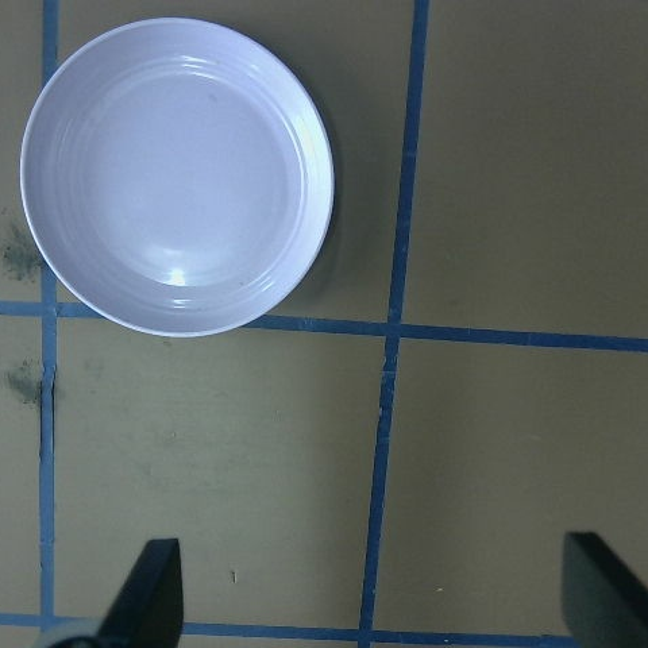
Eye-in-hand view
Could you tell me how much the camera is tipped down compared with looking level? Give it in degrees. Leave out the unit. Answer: 81
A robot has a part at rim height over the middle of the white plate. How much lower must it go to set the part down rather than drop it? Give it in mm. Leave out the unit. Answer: 23
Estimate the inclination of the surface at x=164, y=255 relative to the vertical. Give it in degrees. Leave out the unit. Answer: 89
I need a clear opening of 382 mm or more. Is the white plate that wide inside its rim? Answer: no
